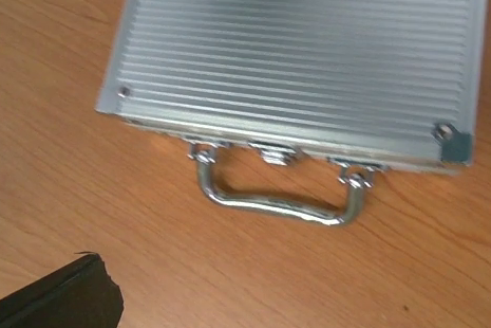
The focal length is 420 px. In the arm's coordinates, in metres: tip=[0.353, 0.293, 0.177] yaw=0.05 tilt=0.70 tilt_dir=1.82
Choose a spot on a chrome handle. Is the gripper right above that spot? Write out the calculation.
Chrome handle: at (274, 205)
Going straight down, the gripper lands at: (353, 248)
Offset right in the image ≈ -0.048 m
Offset up in the image ≈ 0.025 m
Image right, in the arm's axes = (cos(yaw), sin(yaw)) = (cos(0.05), sin(0.05)) = (0.999, 0.050)
Image up, in the arm's axes = (-sin(yaw), cos(yaw)) = (-0.050, 0.999)
Move = offset right × image right + offset up × image up = -0.048 × (0.999, 0.050) + 0.025 × (-0.050, 0.999) = (-0.049, 0.023) m
Target = tip + move = (0.353, 0.293) + (-0.049, 0.023) = (0.304, 0.316) m
Length of the move = √((-0.049)² + 0.023²) = 0.054 m
Lined up (within 0.02 m)? 0.054 ≥ 0.02, so no
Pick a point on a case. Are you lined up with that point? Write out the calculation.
Case: at (329, 46)
Going straight down, the gripper lands at: (353, 248)
Offset right in the image ≈ -0.006 m
Offset up in the image ≈ 0.104 m
Image right, in the arm's axes = (cos(yaw), sin(yaw)) = (cos(0.05), sin(0.05)) = (0.999, 0.050)
Image up, in the arm's axes = (-sin(yaw), cos(yaw)) = (-0.050, 0.999)
Move = offset right × image right + offset up × image up = -0.006 × (0.999, 0.050) + 0.104 × (-0.050, 0.999) = (-0.011, 0.104) m
Target = tip + move = (0.353, 0.293) + (-0.011, 0.104) = (0.342, 0.397) m
Length of the move = √((-0.011)² + 0.104²) = 0.105 m
Lined up (within 0.02 m)? 0.105 ≥ 0.02, so no
